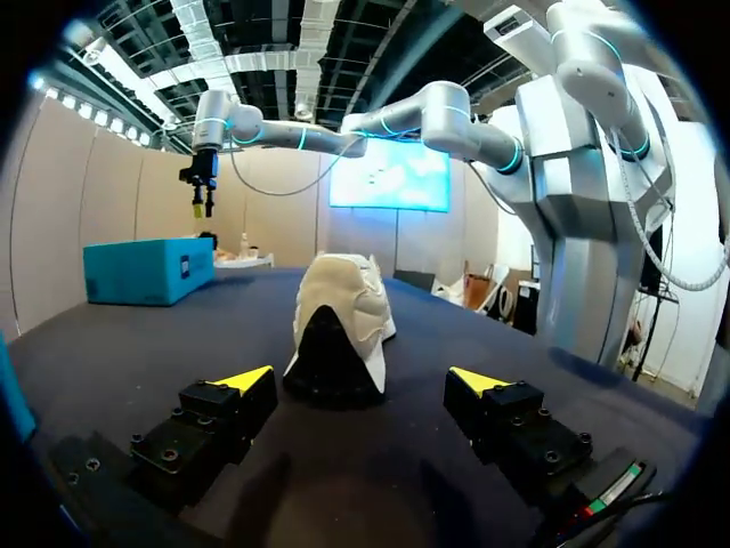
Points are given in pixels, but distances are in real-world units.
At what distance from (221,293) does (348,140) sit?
63.5 centimetres

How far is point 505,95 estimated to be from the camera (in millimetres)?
3035

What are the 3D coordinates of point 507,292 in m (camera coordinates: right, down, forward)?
(1.676, 0.151, 2.449)

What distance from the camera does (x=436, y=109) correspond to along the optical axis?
439 millimetres

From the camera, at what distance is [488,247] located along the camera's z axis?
2.707 meters

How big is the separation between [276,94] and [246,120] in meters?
5.479

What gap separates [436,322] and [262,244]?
2332 mm

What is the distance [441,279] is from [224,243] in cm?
240.8

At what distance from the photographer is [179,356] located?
218 mm

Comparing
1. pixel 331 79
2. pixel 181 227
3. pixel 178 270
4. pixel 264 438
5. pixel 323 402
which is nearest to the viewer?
pixel 264 438

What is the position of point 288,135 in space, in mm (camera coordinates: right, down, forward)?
(-239, -462, 647)

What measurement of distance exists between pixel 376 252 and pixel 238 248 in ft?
4.863

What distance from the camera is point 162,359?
201mm

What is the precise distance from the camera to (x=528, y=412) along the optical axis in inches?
2.31

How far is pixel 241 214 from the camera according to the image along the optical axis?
2291 mm

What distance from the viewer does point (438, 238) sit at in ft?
7.934

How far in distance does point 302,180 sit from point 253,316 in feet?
7.218

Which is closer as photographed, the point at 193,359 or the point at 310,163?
the point at 193,359

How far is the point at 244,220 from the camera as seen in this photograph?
2.309m

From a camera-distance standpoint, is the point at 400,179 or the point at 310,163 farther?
the point at 310,163

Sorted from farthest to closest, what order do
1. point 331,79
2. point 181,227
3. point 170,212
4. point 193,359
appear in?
point 331,79 > point 181,227 > point 170,212 > point 193,359

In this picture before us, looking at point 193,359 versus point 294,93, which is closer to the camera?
point 193,359

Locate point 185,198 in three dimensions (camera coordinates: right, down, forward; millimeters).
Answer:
(-1992, -917, 2058)
